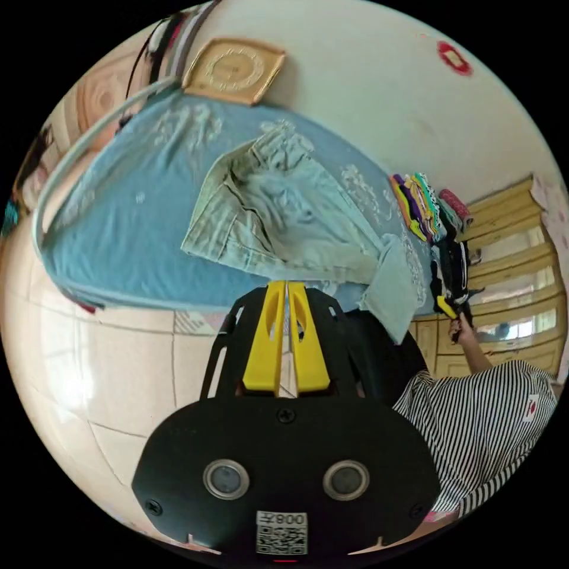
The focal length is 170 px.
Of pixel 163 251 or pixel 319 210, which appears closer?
pixel 163 251

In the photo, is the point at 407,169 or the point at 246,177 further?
the point at 407,169

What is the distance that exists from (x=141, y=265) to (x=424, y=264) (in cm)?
122.0

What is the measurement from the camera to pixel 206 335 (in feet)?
2.631

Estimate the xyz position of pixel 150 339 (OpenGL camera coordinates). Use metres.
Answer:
(-0.703, -0.260, -0.660)

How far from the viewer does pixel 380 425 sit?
0.134 ft

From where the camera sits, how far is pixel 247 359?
70 millimetres

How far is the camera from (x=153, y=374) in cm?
62.2

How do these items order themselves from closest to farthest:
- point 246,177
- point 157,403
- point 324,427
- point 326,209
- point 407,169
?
point 324,427, point 246,177, point 326,209, point 157,403, point 407,169

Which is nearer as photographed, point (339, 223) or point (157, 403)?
point (339, 223)

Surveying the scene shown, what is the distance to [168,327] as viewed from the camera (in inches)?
28.31

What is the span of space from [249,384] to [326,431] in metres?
0.035

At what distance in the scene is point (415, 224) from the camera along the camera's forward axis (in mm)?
774

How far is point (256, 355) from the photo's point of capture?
0.072 metres

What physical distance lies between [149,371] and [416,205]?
172.8cm

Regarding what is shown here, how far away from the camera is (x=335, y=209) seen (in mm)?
438

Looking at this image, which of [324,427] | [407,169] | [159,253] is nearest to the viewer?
[324,427]

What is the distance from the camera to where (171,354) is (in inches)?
27.40

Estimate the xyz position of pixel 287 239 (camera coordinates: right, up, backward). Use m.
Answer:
(0.002, 0.107, -0.352)

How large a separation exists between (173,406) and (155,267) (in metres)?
0.858

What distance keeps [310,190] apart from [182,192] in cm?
33.0

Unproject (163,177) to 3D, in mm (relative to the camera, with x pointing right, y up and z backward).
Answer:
(-270, 244, -255)

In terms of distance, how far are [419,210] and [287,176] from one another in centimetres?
83.8
